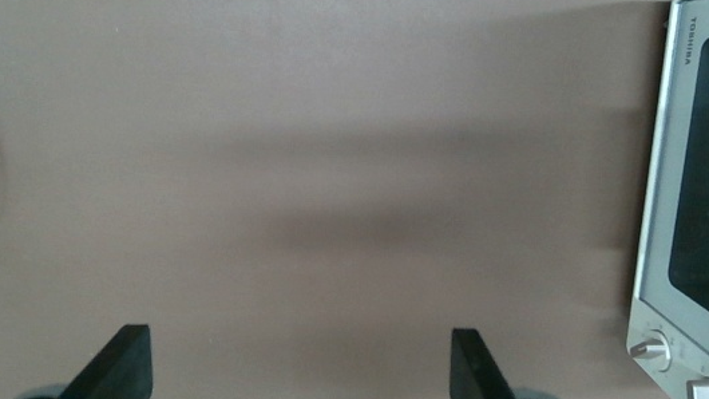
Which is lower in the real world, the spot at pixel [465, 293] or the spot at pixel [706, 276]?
the spot at pixel [465, 293]
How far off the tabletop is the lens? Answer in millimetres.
518 millimeters
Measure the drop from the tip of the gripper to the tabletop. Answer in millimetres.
374 millimeters
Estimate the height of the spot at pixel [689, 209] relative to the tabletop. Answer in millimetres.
79 millimeters
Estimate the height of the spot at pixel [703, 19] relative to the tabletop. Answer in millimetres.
69 millimeters
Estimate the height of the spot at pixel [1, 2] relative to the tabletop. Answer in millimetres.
0 millimeters
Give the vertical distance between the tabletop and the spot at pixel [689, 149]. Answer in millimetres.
68 millimeters
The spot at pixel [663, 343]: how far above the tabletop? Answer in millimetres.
87 millimeters
